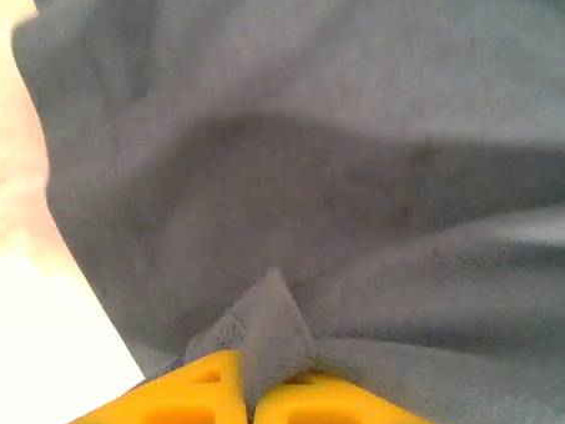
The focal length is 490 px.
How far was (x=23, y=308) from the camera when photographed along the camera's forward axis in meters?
0.156

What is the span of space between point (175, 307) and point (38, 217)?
0.054 metres

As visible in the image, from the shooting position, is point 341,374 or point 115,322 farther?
point 115,322

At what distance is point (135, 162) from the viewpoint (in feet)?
0.516

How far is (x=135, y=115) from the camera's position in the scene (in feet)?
0.525

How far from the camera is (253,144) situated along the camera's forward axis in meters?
0.166

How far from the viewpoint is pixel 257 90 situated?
16.3cm

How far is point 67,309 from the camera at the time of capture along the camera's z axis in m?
0.158

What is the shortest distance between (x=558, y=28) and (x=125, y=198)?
160 mm

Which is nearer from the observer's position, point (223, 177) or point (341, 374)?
point (341, 374)

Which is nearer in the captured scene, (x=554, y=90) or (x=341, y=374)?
(x=341, y=374)

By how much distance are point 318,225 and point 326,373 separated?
87 millimetres

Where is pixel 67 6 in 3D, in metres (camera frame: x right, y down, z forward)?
(-0.071, -0.068, 0.156)

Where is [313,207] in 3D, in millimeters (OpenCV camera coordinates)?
(10, -2, 168)

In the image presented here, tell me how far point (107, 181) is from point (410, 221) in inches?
4.03

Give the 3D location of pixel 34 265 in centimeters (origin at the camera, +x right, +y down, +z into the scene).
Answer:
(-8.2, 1.8, 15.7)

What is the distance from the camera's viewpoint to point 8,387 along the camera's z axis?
0.156m

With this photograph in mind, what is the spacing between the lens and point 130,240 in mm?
160

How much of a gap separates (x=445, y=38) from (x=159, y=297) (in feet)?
0.433

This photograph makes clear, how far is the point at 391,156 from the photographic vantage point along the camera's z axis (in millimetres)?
168

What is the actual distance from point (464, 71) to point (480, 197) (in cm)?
4.3
